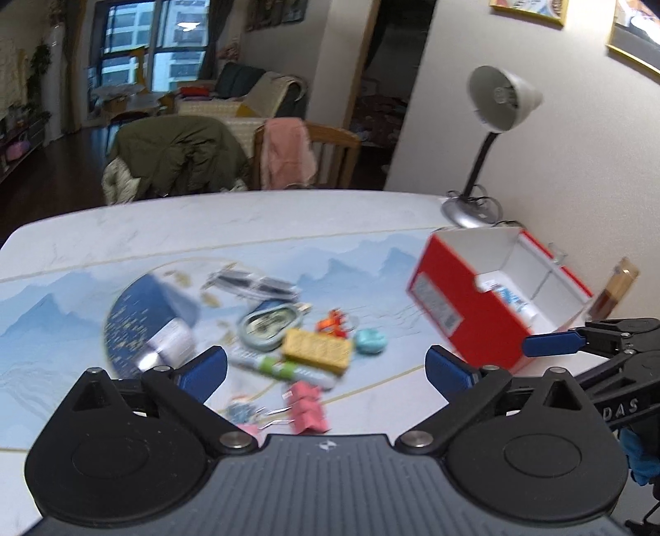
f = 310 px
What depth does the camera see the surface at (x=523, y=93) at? 418 millimeters
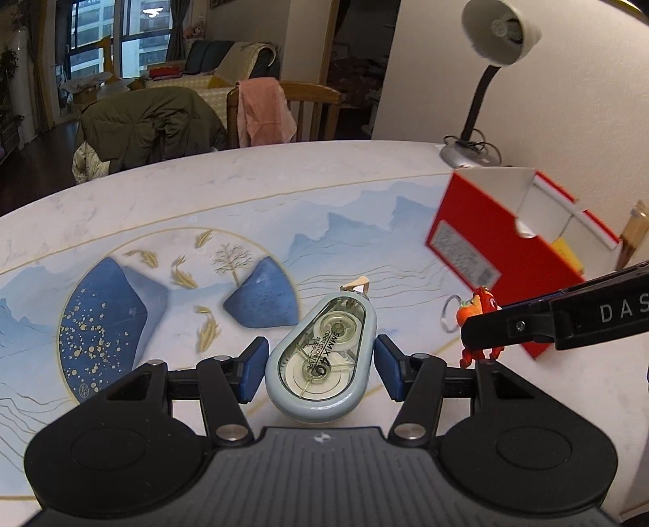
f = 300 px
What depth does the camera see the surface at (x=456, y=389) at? 91 millimeters
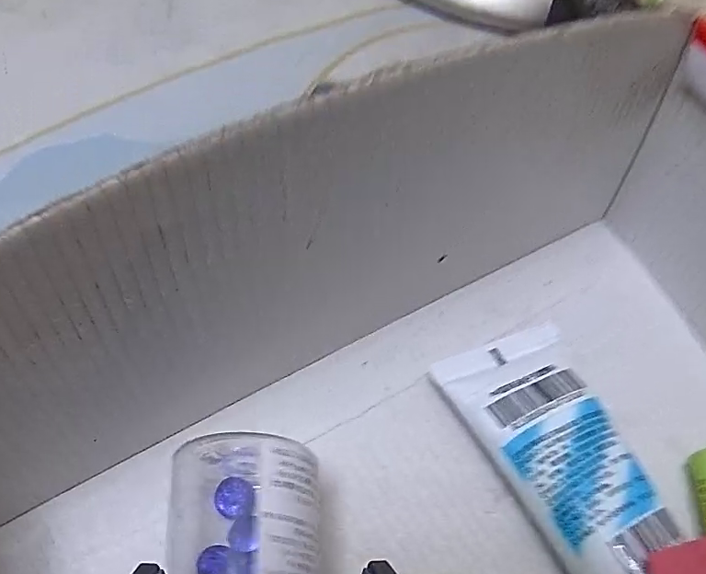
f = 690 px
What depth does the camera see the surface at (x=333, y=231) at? 185 millimeters
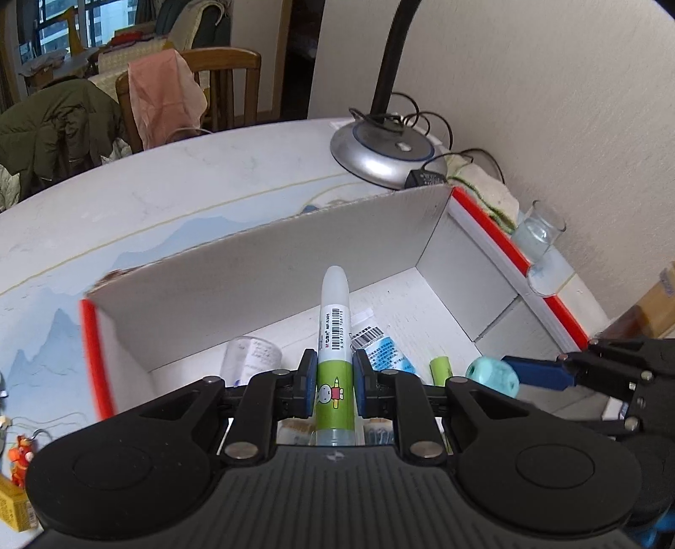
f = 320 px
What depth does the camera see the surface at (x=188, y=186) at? 359 millimeters
